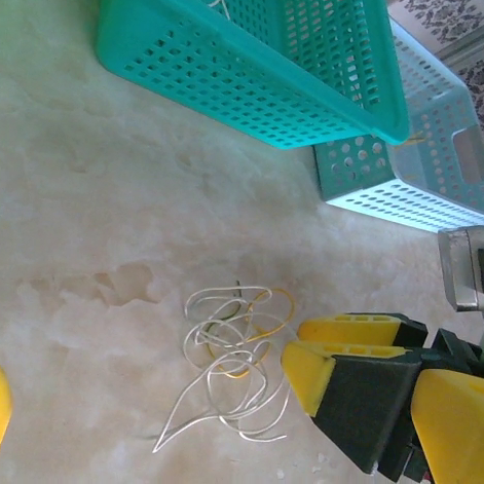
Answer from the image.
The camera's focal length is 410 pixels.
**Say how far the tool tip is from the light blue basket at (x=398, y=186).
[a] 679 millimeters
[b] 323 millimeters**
b

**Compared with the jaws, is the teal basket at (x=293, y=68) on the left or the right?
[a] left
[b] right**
b

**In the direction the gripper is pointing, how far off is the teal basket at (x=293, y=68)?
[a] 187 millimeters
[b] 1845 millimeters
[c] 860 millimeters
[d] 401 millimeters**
a

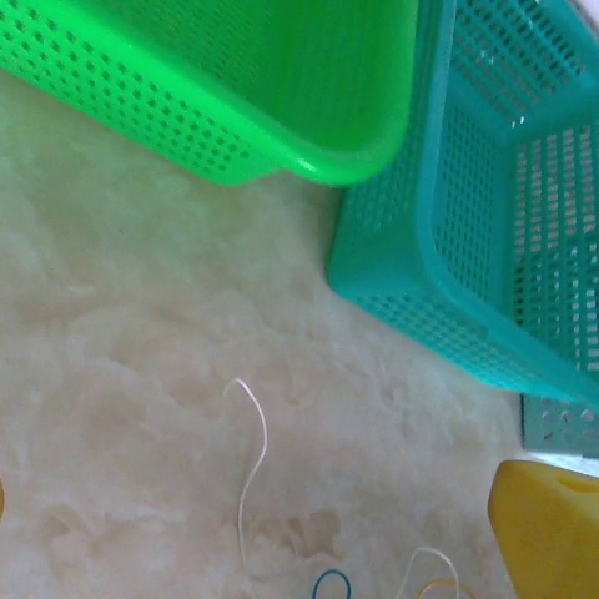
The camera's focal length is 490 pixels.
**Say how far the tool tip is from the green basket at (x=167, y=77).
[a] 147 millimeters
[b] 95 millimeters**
a

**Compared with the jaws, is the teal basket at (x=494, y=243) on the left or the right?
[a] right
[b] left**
a

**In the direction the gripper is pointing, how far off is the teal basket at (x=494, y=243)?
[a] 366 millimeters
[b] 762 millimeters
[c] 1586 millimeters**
a

